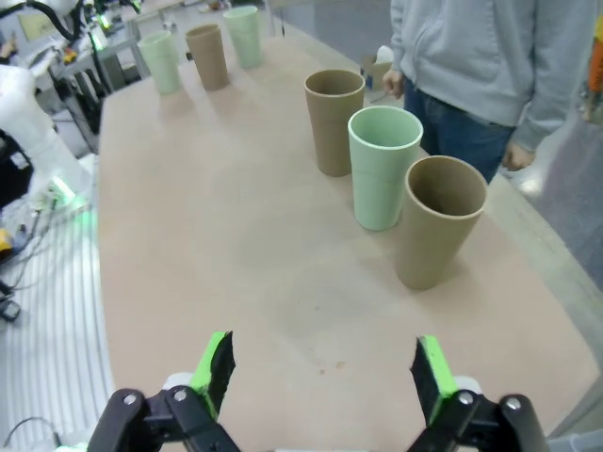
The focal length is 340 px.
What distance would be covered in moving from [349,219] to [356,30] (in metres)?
3.688

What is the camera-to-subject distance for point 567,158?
6.212ft

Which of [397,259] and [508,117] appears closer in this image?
[397,259]

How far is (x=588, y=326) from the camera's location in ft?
3.949

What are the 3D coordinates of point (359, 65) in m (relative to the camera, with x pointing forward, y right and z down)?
(2.789, 0.520, -1.548)

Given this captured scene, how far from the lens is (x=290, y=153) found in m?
0.612

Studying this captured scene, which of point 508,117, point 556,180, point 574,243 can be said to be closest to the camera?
point 508,117

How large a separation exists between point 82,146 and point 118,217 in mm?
2245

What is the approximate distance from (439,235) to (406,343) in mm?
147

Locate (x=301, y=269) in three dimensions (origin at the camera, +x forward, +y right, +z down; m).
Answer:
(0.462, -0.002, 0.047)

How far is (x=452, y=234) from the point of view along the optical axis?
1.028 feet

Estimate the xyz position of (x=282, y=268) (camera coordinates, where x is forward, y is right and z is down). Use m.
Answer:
(0.467, -0.028, 0.047)

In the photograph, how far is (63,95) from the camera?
187.3cm

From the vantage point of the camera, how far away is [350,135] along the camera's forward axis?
37.3 cm

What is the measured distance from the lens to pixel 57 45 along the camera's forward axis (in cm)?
198.0

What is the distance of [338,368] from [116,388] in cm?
29.6

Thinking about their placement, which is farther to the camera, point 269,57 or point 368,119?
point 269,57

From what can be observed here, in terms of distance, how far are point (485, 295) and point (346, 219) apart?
0.233 m

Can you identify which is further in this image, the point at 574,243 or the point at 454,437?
the point at 574,243

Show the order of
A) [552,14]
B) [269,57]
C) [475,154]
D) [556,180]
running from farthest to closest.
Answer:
1. [556,180]
2. [269,57]
3. [475,154]
4. [552,14]

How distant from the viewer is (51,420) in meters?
0.459

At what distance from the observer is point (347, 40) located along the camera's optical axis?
3291 mm

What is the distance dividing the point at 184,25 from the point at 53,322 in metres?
4.908
